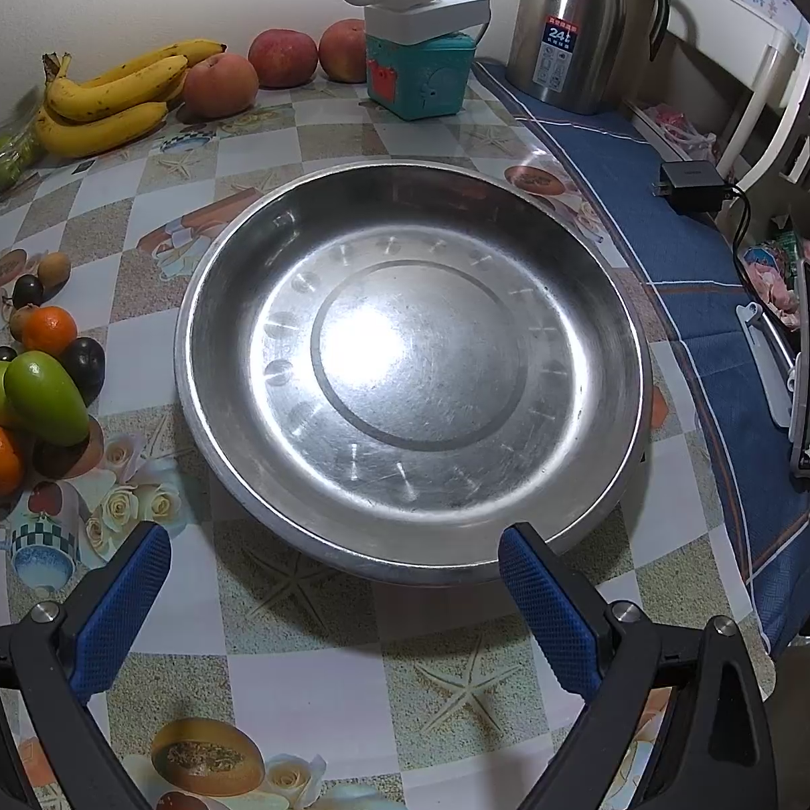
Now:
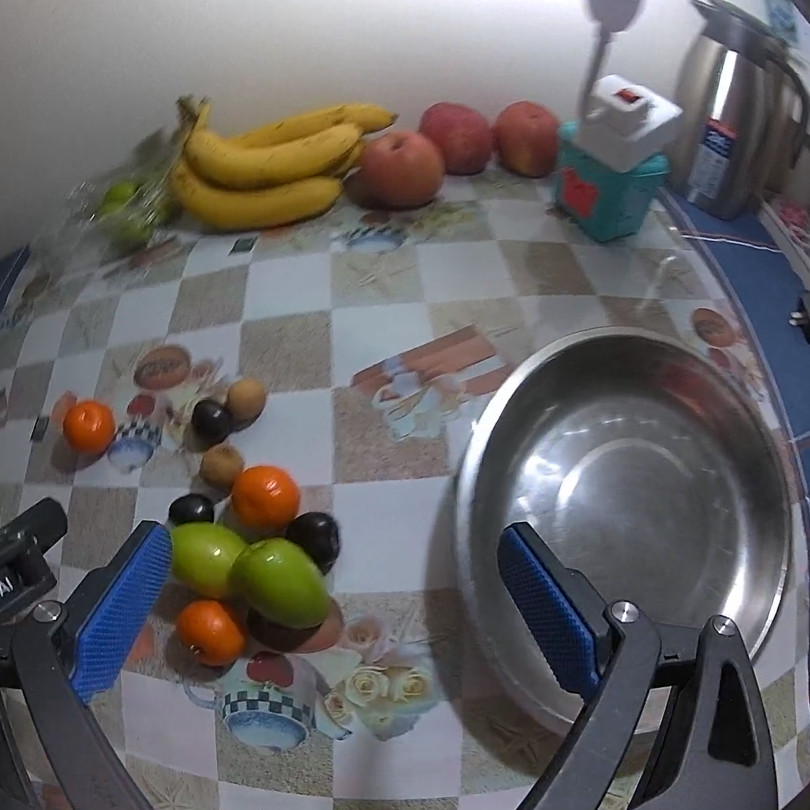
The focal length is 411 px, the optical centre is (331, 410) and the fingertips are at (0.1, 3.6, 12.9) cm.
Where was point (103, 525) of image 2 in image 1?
out of view
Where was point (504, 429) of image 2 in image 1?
[247, 244]
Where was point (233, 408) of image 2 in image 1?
[42, 278]
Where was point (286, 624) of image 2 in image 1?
[46, 437]
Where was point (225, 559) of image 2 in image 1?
[1, 379]
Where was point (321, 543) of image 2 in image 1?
[83, 362]
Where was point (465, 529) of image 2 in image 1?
[187, 330]
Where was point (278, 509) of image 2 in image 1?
[52, 338]
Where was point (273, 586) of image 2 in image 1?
[30, 395]
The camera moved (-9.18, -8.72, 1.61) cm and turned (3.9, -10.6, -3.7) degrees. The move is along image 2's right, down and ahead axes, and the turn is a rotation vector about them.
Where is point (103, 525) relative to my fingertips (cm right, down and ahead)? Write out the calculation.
Match in image 1: out of view, so can't triangulate
Depth: about 24.6 cm
Right of the camera: about -15.8 cm
Down from the camera: about 8.0 cm
Offset = (right, down, depth) - fingertips = (-15.8, 8.0, 24.6) - (0.1, 3.6, 12.9) = (-15.9, 4.4, 11.7) cm
If I closed now, would that point be between the fingertips? no
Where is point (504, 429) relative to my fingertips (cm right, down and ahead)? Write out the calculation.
Match in image 1: (247, 244)
Lens distortion: too large to triangulate
Depth: about 20.2 cm
Right of the camera: about 9.1 cm
Down from the camera: about 1.0 cm
Offset = (right, down, depth) - fingertips = (9.1, 1.0, 20.2) - (0.1, 3.6, 12.9) = (9.0, -2.6, 7.3) cm
If I closed now, would that point be between the fingertips? no
